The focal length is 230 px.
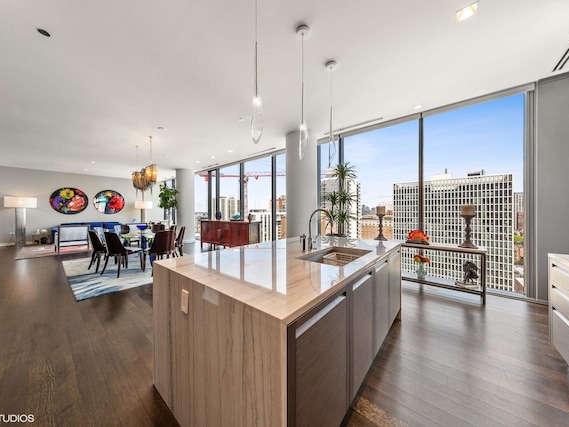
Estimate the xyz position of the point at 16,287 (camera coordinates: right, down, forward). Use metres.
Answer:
(-4.27, 1.17, 3.35)

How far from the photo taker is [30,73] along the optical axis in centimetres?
244

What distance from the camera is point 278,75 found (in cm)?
268

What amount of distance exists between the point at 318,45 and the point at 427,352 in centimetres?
298

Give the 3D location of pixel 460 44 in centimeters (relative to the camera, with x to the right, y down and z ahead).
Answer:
(169, -163, 230)

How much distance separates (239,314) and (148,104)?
364 centimetres

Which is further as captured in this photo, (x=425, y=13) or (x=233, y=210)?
(x=233, y=210)

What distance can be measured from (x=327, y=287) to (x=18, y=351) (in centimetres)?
276

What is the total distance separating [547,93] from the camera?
2988 mm

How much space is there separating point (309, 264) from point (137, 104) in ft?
11.6

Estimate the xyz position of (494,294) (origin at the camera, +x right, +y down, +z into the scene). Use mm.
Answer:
(2929, 1136, 3370)

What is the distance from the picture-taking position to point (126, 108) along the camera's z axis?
11.1 feet

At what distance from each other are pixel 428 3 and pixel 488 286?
373 centimetres

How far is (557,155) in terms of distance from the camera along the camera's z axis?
2941 millimetres

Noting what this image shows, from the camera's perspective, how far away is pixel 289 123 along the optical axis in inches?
164

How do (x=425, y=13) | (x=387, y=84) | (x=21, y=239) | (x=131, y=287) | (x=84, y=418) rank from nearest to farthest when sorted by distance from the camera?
(x=84, y=418) → (x=425, y=13) → (x=387, y=84) → (x=131, y=287) → (x=21, y=239)

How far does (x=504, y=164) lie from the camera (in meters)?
3.42

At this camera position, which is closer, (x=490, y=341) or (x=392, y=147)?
(x=490, y=341)

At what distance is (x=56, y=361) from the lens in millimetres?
1748

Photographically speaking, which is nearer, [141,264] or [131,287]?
[131,287]

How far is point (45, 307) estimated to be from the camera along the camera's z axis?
270 centimetres

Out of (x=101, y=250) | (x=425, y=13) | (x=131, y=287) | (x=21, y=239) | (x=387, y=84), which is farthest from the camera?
(x=21, y=239)

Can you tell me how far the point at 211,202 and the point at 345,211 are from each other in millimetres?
6002
